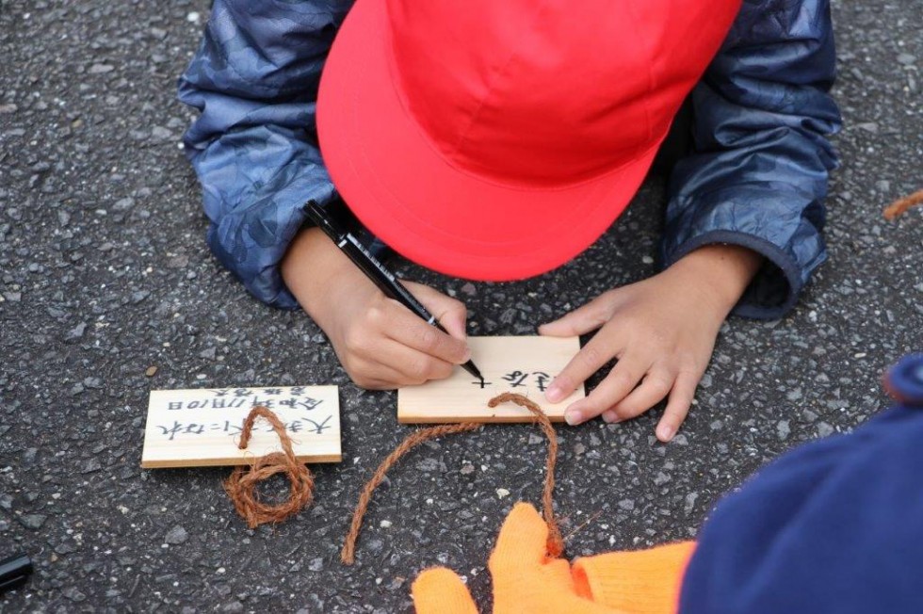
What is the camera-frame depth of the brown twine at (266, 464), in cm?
115.3
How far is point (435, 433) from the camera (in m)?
1.178
